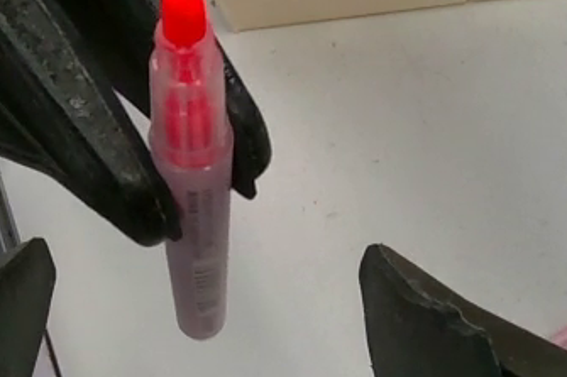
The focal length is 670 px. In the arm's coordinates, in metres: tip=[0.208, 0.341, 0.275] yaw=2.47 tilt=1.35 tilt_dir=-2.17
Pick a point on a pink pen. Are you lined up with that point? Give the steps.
Pink pen: at (190, 124)
Where the gripper would land if it went straight down: (206, 257)
Offset right in the picture: about 0.022 m, after correcting for the viewing angle (in raw pixels, the point is left of the landing spot)
Offset up in the picture: about -0.008 m, after correcting for the viewing angle (in raw pixels, the point is above the landing spot)
Picture right, in the arm's axes = (cos(yaw), sin(yaw)) = (cos(2.47), sin(2.47)) = (-0.783, 0.622)
Picture up, in the arm's axes = (-sin(yaw), cos(yaw)) = (-0.622, -0.783)
Move = offset right * picture right + offset up * picture up = 0.022 * (-0.783, 0.622) + (-0.008) * (-0.622, -0.783) = (-0.012, 0.020) m
Target = tip + move = (0.208, 0.341) + (-0.012, 0.020) = (0.196, 0.361) m
Distance to move = sqrt((-0.012)^2 + 0.020^2) = 0.023 m
Lined up (within 0.02 m)? 0.023 >= 0.02, so no
